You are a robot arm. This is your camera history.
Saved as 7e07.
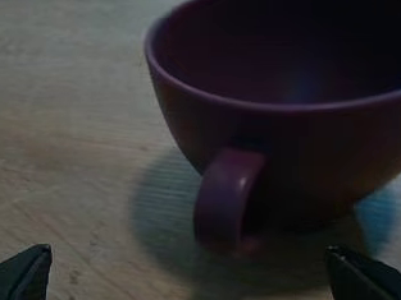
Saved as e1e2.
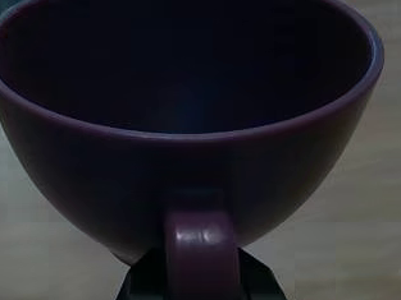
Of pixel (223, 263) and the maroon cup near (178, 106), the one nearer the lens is pixel (223, 263).
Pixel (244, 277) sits 3.5 in from the camera.
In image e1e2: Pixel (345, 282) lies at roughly 7.5 in from the camera.
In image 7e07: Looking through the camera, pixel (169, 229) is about 7.4 in away.
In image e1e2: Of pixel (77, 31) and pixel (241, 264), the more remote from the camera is pixel (77, 31).
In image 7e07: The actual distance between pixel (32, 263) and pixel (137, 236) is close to 3.6 in.
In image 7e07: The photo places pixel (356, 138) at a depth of 5.5 in.
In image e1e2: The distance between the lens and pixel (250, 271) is 3.6 in.
